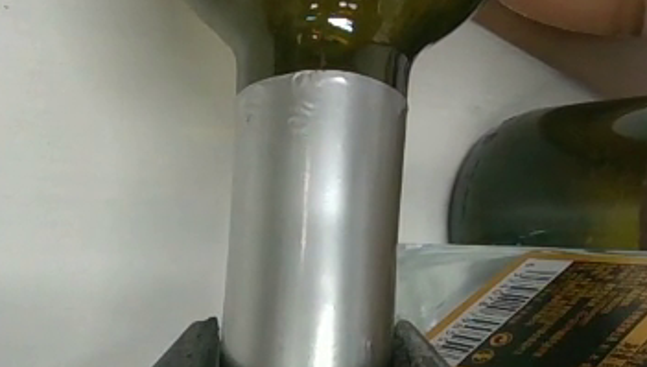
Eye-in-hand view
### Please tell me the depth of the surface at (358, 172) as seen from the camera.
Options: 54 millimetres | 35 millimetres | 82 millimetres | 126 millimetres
126 millimetres

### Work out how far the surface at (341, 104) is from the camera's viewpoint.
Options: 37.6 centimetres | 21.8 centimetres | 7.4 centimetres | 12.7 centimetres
12.7 centimetres

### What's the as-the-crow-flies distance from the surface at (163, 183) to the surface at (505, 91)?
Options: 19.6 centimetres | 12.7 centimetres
12.7 centimetres

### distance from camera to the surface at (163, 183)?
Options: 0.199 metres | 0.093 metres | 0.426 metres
0.199 metres

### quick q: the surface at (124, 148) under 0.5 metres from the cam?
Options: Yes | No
Yes

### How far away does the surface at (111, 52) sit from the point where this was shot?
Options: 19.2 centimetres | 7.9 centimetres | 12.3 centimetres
19.2 centimetres

